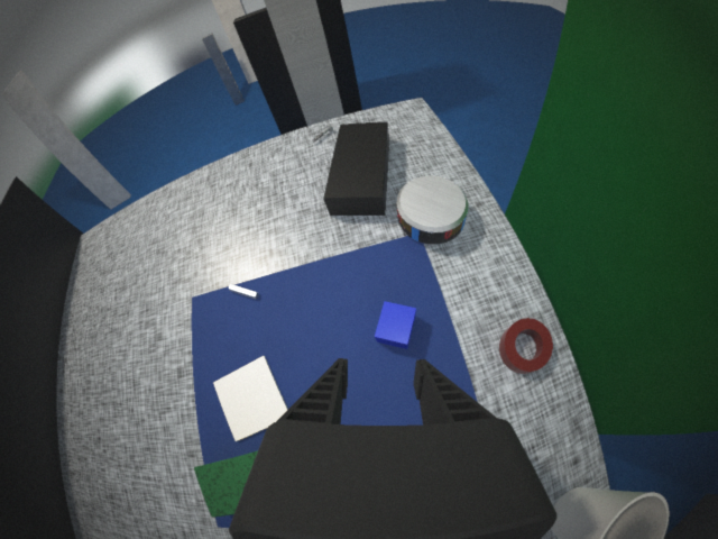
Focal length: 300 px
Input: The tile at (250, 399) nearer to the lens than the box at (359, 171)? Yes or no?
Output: Yes
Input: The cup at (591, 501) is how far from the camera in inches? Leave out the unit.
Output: 5.8
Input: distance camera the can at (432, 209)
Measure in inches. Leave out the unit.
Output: 12.9
